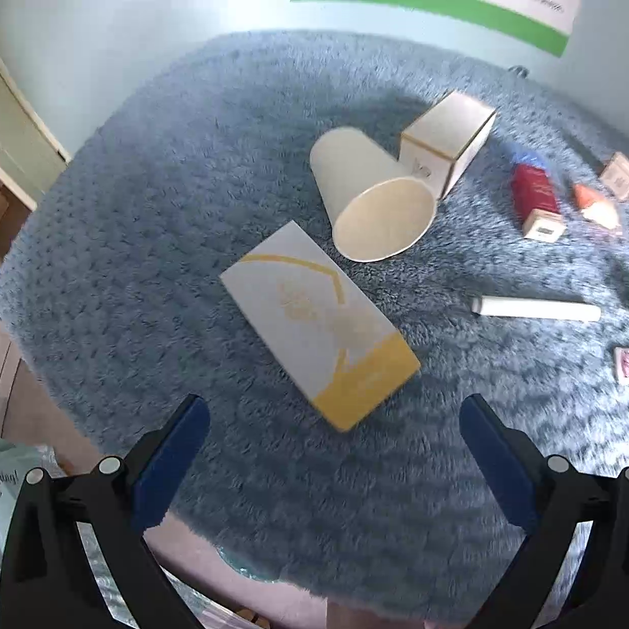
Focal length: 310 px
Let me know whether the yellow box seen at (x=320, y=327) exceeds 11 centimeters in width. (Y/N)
N.
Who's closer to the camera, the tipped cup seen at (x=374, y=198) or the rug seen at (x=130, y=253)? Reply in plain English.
Depth-wise, of the tipped cup seen at (x=374, y=198) and the rug seen at (x=130, y=253), the nearer is the tipped cup.
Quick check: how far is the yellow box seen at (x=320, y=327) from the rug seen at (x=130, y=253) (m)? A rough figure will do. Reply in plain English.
The Euclidean distance from the yellow box seen at (x=320, y=327) to the rug seen at (x=130, y=253) measures 0.19 meters.
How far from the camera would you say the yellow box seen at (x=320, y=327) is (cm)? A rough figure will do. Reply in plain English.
From the viewpoint of this photo, the yellow box seen at (x=320, y=327) is 16 centimeters away.
